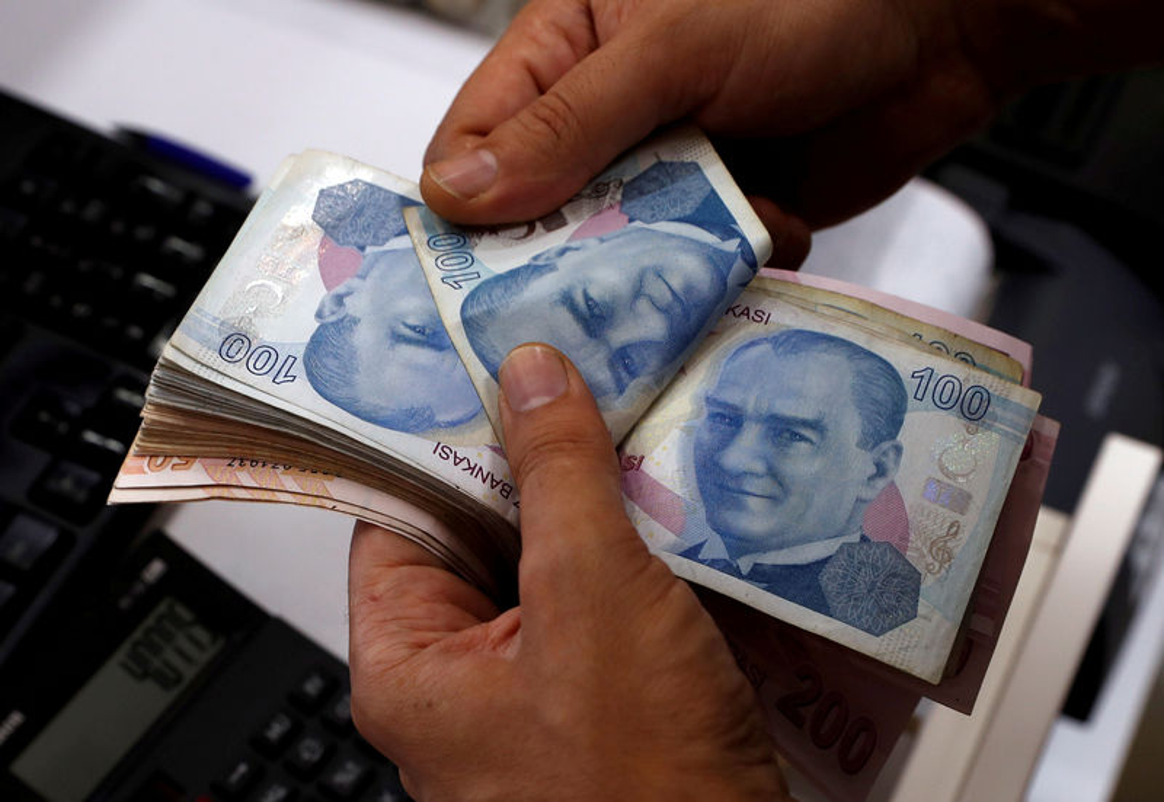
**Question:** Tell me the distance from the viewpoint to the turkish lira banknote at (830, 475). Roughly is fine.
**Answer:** 34 cm

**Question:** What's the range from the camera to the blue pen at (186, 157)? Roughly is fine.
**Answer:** 44 cm

